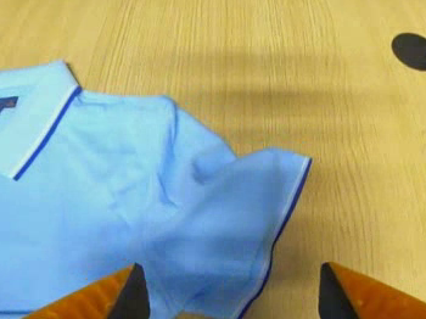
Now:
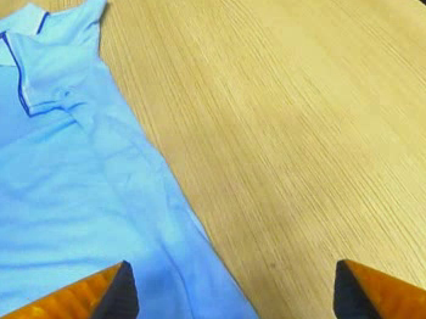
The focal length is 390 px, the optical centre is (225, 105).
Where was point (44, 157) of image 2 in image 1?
out of view
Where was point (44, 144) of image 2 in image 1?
out of view
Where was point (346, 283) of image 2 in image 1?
on the gripper
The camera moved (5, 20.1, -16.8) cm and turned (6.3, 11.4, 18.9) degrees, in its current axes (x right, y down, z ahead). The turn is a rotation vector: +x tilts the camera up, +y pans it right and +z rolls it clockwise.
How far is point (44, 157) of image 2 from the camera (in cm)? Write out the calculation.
In image 1: out of view, so can't triangulate
Depth by eye ≈ 30.0 cm
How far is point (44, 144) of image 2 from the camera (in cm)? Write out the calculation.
In image 1: out of view, so can't triangulate
Depth by eye ≈ 30.9 cm
